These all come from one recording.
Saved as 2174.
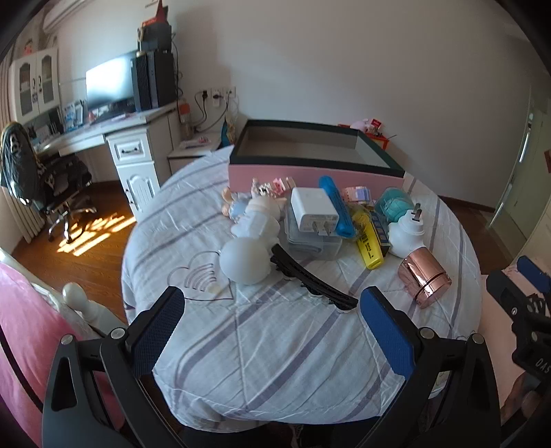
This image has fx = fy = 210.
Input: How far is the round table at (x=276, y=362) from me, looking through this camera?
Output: 14.3 centimeters
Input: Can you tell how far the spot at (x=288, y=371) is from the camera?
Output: 13.7 centimeters
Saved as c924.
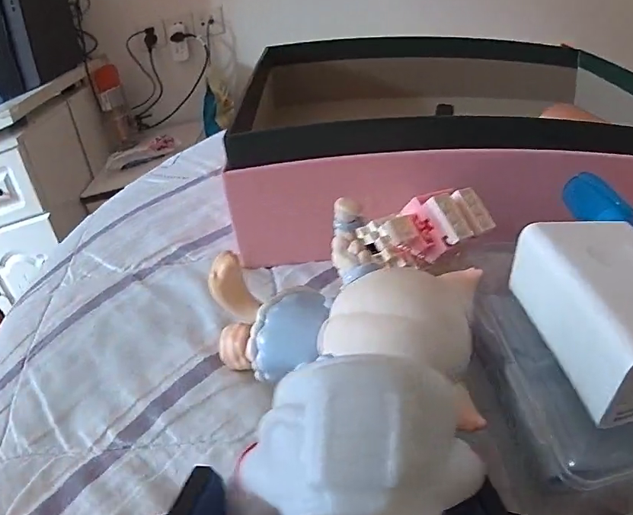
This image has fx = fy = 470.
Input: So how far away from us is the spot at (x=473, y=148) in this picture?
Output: 17.2 centimeters
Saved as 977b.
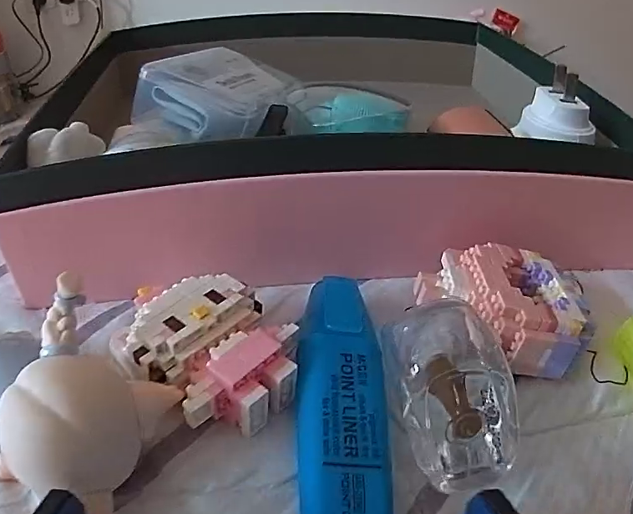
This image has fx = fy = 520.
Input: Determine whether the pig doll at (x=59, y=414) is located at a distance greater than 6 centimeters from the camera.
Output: yes
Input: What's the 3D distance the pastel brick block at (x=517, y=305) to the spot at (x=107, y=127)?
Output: 23.9 centimeters
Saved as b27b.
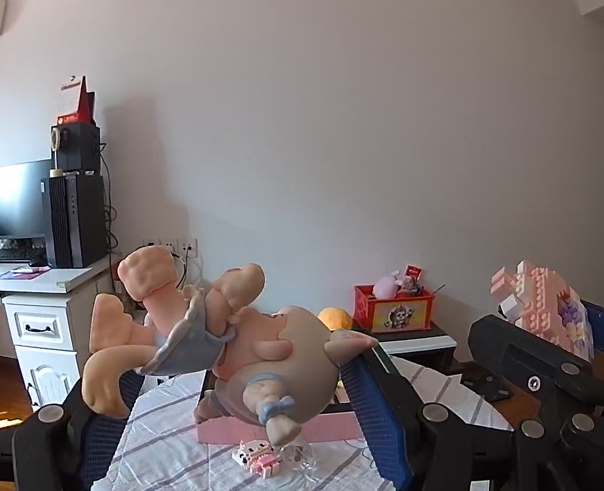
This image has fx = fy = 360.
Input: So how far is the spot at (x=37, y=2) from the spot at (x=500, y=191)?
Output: 277.6 centimeters
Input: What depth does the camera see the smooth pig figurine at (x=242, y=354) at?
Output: 9.3 centimeters
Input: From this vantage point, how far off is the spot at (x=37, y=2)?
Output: 125.3 centimeters
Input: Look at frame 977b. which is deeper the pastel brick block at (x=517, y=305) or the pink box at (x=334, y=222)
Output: the pink box
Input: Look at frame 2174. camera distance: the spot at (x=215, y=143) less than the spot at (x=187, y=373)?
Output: no
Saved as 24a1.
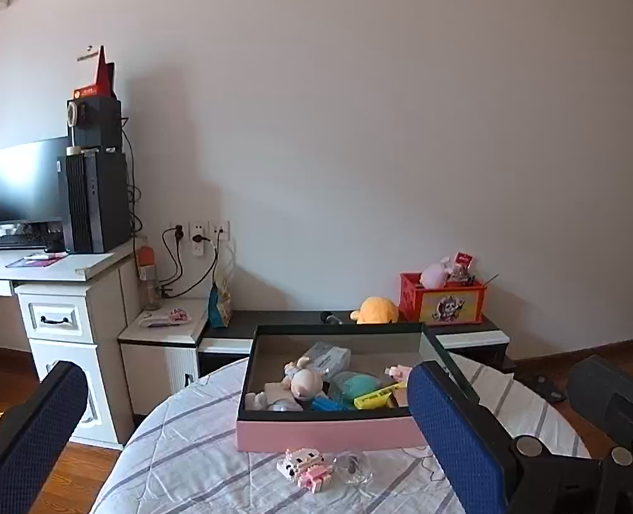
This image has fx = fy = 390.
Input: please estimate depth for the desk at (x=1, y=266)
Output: 102.3 centimeters
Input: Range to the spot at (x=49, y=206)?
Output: 131.4 centimeters
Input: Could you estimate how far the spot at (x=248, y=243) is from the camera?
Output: 157.5 centimeters
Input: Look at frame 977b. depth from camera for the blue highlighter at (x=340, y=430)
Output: 12.4 centimeters
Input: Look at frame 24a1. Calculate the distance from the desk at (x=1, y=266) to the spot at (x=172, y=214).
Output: 73.6 centimeters
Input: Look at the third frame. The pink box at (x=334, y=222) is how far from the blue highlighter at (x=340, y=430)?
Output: 7.7 centimeters
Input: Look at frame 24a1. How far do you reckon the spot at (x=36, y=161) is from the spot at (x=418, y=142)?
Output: 162.4 centimeters
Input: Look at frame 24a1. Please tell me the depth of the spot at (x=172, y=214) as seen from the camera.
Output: 152.3 centimeters
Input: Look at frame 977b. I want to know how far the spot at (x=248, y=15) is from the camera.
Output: 34.2 centimeters
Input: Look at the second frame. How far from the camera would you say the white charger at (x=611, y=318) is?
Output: 7.9 centimeters
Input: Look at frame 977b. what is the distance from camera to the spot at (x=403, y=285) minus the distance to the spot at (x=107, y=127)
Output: -8.4 centimeters
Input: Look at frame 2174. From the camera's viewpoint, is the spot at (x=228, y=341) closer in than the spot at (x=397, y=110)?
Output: yes
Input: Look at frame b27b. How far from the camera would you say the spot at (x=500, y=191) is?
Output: 174.0 centimeters
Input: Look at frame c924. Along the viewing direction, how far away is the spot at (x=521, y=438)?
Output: 10.4 centimeters
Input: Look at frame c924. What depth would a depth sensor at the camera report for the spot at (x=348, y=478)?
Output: 7.1 centimeters
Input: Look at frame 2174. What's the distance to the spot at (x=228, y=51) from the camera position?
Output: 101.3 centimeters
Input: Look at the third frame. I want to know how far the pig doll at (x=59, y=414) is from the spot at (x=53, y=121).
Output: 16.1 centimeters
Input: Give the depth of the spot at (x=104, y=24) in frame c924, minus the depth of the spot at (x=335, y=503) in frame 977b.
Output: 105.8 centimeters
